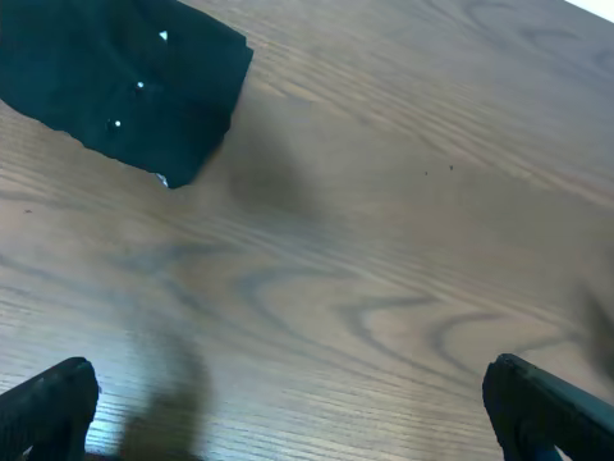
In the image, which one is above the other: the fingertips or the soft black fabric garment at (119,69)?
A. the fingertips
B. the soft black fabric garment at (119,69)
B
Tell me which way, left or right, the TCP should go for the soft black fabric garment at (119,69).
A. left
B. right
A
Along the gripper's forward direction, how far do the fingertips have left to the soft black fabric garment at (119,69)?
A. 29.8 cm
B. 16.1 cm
A
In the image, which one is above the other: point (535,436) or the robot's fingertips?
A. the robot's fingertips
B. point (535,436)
A
